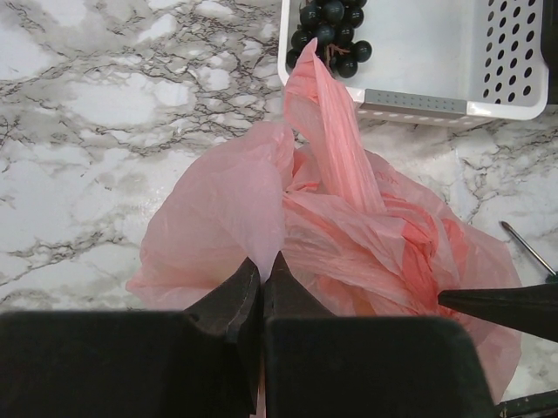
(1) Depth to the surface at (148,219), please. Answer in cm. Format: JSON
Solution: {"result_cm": 31.5}
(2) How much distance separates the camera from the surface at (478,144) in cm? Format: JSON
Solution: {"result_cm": 34.2}
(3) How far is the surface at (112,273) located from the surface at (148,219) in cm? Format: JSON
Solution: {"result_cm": 5.9}
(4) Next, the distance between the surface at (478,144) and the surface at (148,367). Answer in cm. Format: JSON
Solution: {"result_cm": 38.5}
